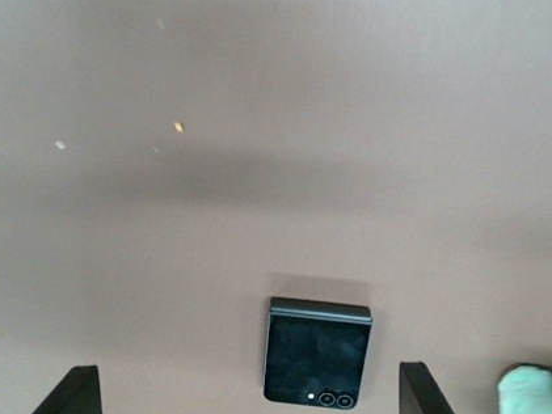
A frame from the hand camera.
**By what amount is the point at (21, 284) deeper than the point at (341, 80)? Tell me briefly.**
7.8cm, approximately.

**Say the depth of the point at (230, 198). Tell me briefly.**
Depth: 32.8cm.

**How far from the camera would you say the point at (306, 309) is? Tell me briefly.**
About 34.8cm from the camera.

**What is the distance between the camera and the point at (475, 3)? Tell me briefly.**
About 26.8cm from the camera.

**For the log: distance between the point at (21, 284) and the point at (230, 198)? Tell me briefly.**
It's about 17.1cm.

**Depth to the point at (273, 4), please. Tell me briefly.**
Somewhere near 27.7cm.

